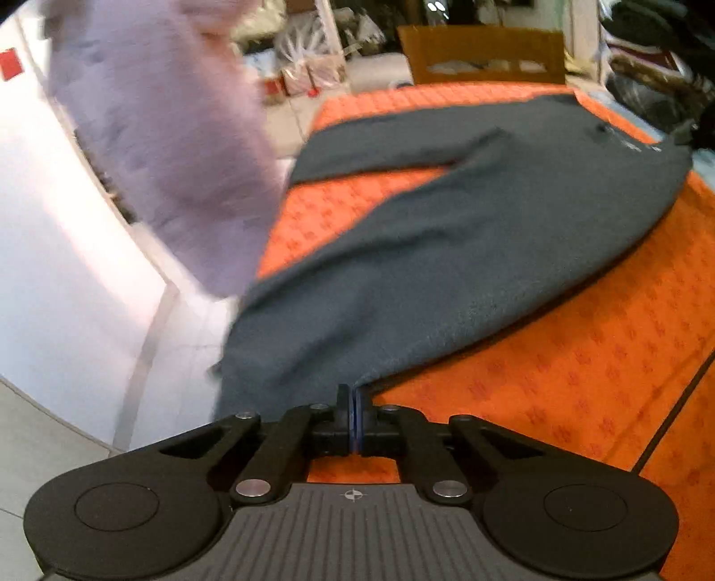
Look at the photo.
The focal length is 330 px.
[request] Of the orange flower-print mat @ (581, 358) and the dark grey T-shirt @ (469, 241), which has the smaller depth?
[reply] The closer one is the orange flower-print mat.
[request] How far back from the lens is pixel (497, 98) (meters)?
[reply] Pixel (497, 98) sits about 0.429m away.
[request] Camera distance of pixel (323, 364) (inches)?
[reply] Somewhere near 7.5in.
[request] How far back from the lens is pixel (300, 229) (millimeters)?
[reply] Looks like 279mm.
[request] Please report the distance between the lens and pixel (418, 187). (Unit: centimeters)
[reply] Pixel (418, 187) sits about 25.9cm away.
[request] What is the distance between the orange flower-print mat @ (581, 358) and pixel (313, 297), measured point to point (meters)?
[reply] approx 0.174m
